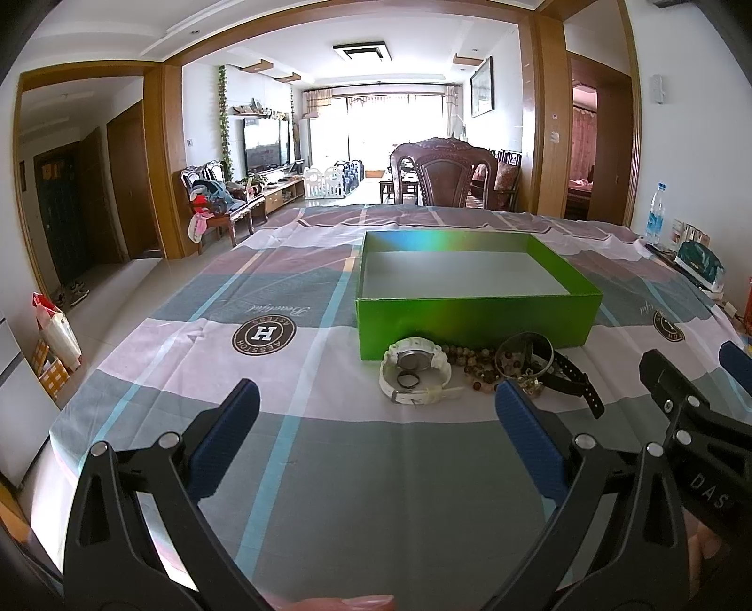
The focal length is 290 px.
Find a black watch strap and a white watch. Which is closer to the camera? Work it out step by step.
Black watch strap: at (578, 385), depth: about 21.6 cm
White watch: at (408, 357), depth: about 26.2 cm
Depths: 21.6 < 26.2
Closer: black watch strap
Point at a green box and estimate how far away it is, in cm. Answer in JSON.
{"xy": [421, 304], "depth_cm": 25.8}
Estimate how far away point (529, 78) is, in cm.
164.1
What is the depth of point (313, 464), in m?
0.19
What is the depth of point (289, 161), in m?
5.02
